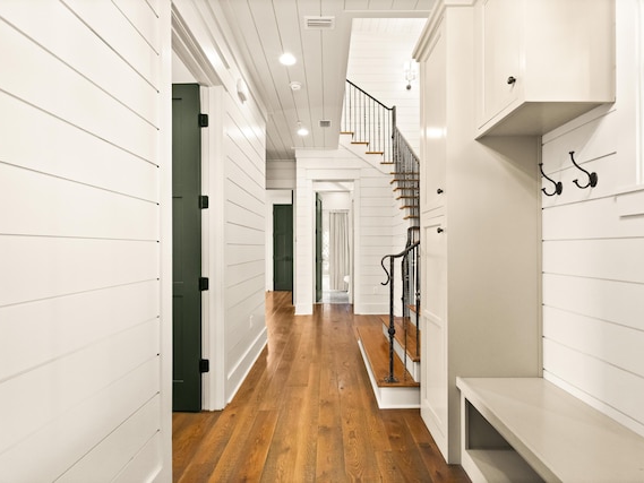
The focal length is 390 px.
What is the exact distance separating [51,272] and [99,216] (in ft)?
0.91

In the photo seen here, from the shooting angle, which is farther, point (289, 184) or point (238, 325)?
point (289, 184)

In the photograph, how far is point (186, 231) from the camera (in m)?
2.78

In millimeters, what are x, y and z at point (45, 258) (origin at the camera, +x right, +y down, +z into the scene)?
(-741, 45, 1065)

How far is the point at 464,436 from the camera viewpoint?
1939 mm

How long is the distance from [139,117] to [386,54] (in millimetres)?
6468

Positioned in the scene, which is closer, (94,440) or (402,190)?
(94,440)

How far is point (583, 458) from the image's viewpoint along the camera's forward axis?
1.23 meters

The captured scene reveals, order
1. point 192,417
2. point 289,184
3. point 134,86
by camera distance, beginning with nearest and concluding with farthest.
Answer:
point 134,86 < point 192,417 < point 289,184

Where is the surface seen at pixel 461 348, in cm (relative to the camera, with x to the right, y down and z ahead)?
(71, 55, 200)

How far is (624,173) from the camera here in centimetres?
139

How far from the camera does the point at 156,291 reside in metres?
1.75

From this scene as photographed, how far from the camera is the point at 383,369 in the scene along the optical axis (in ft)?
9.79

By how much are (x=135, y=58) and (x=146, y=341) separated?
114cm

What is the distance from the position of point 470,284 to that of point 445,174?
583mm

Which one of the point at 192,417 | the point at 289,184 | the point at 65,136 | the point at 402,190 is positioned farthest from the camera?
the point at 289,184

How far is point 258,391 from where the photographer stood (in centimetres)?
309

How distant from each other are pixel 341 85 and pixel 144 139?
264 cm

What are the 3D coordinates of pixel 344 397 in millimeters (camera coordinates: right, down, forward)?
(171, 1176, 2951)

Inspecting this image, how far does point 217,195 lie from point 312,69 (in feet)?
5.08

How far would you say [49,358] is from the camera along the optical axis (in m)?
1.08

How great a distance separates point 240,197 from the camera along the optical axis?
3418mm

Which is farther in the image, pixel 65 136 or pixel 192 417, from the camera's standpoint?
pixel 192 417
